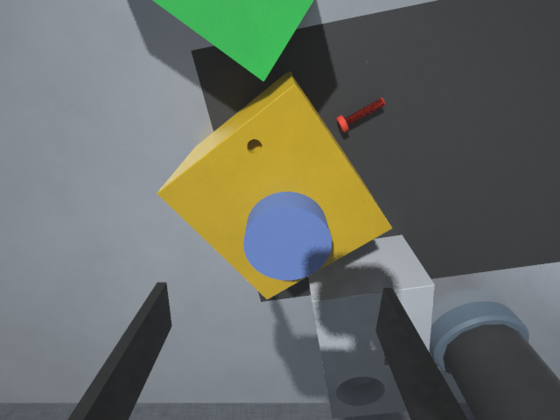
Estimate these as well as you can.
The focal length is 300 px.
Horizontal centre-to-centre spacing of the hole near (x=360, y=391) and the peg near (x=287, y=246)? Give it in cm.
18.6
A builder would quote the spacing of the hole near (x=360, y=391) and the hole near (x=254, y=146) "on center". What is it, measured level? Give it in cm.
23.2
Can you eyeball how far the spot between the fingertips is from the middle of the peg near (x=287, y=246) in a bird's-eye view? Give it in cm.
0.6
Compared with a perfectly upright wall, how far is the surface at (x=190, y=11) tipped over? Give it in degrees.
90
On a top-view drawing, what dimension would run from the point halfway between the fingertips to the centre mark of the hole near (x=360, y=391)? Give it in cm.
18.8
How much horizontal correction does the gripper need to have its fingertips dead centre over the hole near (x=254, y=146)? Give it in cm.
4.5
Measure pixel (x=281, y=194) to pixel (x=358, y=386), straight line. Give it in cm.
23.0
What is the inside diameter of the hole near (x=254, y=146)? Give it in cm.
0.7
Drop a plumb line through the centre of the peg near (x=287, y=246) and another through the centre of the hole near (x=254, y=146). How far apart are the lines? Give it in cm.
4.6
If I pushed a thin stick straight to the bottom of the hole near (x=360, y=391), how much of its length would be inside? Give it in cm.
1.8
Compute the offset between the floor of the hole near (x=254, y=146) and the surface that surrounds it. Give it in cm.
0.6
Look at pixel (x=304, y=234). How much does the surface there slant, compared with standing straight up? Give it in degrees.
90
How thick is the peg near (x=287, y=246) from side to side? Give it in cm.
4.2
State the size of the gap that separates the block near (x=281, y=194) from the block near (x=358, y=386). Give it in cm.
3.4
